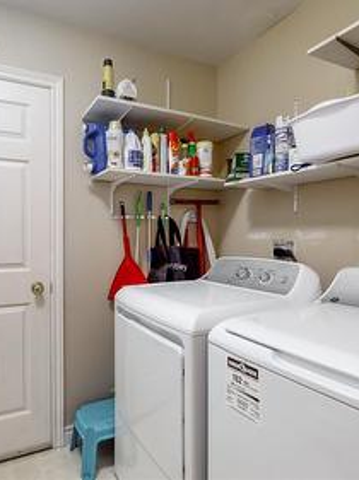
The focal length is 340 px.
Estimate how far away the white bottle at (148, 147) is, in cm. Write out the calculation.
Edge pixels: (146, 128), (148, 172)
True size ≈ 25.2 cm
Apparent size = √((148 - 146)² + (172 - 128)²) = 44 px
Distance = focal length · true size / apparent size = 340 · 25.2 / 44 = 194.7 cm
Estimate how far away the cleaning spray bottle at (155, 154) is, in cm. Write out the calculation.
Edge pixels: (155, 131), (157, 172)
True size ≈ 23.7 cm
Apparent size = √((157 - 155)² + (172 - 131)²) = 41 px
Distance = focal length · true size / apparent size = 340 · 23.7 / 41 = 196.5 cm
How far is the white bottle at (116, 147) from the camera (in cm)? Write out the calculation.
Edge pixels: (114, 120), (114, 168)
True size ≈ 26.0 cm
Apparent size = 168 - 120 = 48 px
Distance = focal length · true size / apparent size = 340 · 26.0 / 48 = 184.2 cm
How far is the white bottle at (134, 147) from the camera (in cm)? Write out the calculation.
Edge pixels: (132, 129), (132, 169)
True size ≈ 22.3 cm
Apparent size = 169 - 129 = 40 px
Distance = focal length · true size / apparent size = 340 · 22.3 / 40 = 189.6 cm
